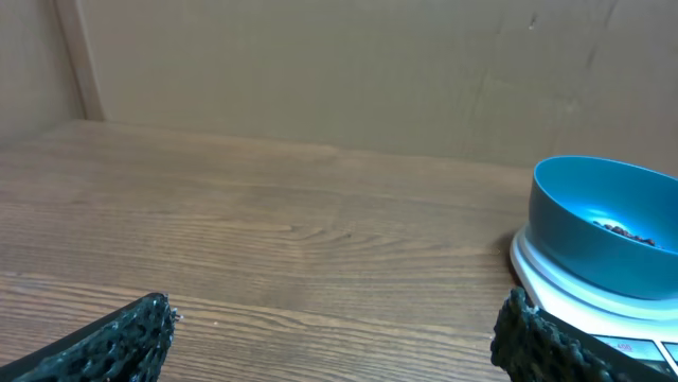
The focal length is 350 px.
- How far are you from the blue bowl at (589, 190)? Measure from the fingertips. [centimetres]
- The gap is 40.7 centimetres.
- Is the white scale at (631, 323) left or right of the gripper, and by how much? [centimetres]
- For the white scale: 24.4 centimetres to the right.
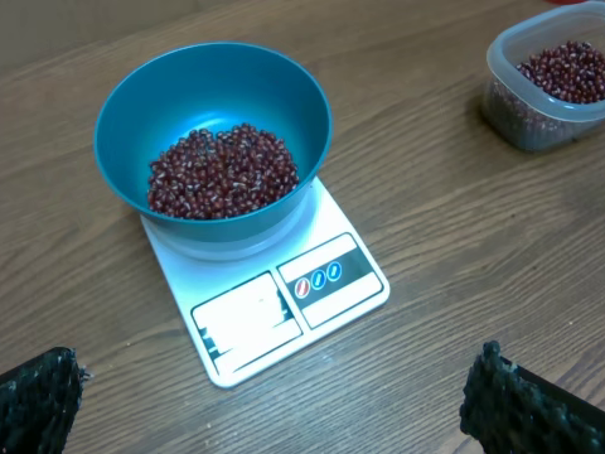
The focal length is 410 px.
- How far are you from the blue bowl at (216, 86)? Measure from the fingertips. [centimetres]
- The gap is 30.6 centimetres.
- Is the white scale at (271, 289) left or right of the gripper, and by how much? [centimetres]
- For the white scale: 0.6 centimetres to the left.
